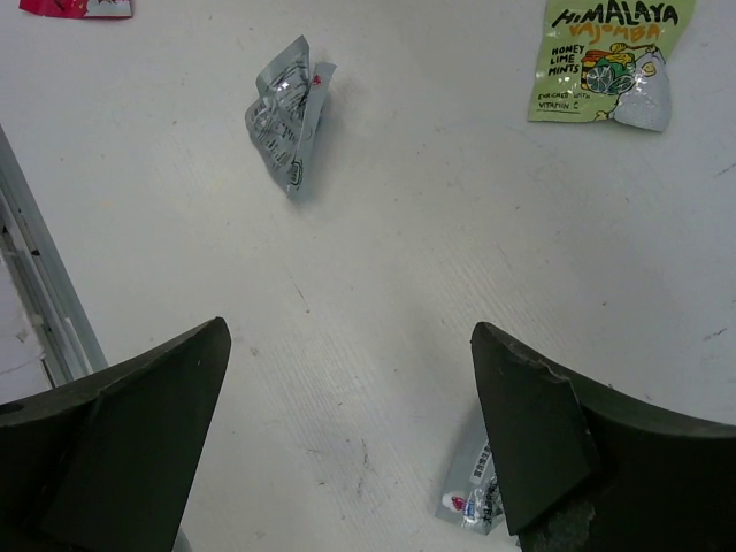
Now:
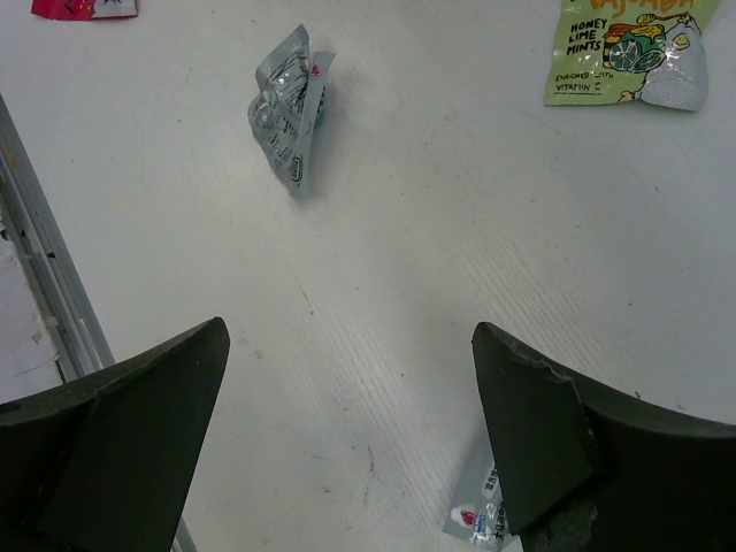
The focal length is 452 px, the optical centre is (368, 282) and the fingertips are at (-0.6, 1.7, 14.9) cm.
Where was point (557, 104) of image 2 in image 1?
[539, 120]
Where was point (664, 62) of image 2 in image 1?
[634, 87]
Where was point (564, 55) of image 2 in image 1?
[545, 76]
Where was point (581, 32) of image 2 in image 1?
[561, 56]
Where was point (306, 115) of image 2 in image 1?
[306, 122]
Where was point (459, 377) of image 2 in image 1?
[448, 372]
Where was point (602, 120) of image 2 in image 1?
[579, 136]
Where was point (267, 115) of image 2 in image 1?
[266, 120]
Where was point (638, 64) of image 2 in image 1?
[612, 88]
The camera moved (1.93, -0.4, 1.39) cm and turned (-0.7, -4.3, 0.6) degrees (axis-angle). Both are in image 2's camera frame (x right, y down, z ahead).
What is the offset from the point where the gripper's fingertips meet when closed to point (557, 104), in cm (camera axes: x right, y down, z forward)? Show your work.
Match in image 1: (539, 120)
Lens distortion: small
Without the rotation = (539, 120) rotated by (0.7, 4.3, -0.6) degrees = (578, 106)
Parallax in x = 578 - 557 = 21 px
Pixels from centre = 578 - 368 = 210 px
Depth = (focal length * move right - pixels from centre * move ahead) / parallax = (452 * 1.93 - 210 * 1.39) / 21 = (872.36 - 291.9) / 21 = 580.46 / 21 = 27.6 cm
Right of the camera ~ 11.7 cm
Down from the camera ~ -11.0 cm
Offset = (right, down, depth) - fingertips = (11.7, -11.0, 27.6) - (-0.6, 1.7, 14.9) = (12.3, -12.7, 12.7) cm
Between the fingers? no
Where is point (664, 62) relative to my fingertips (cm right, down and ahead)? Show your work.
Match in image 1: (634, 87)
Lens distortion: small
Without the rotation = (634, 87) rotated by (0.7, 4.3, -0.6) degrees = (681, 67)
Parallax in x = 681 - 664 = 17 px
Pixels from centre = 681 - 368 = 313 px
Depth = (focal length * move right - pixels from centre * move ahead) / parallax = (452 * 1.93 - 313 * 1.39) / 17 = (872.36 - 435.07) / 17 = 437.29 / 17 = 25.7 cm
Right of the camera ~ 17.1 cm
Down from the camera ~ -12.7 cm
Offset = (right, down, depth) - fingertips = (17.1, -12.7, 25.7) - (-0.6, 1.7, 14.9) = (17.7, -14.4, 10.8) cm
Between the fingers? no
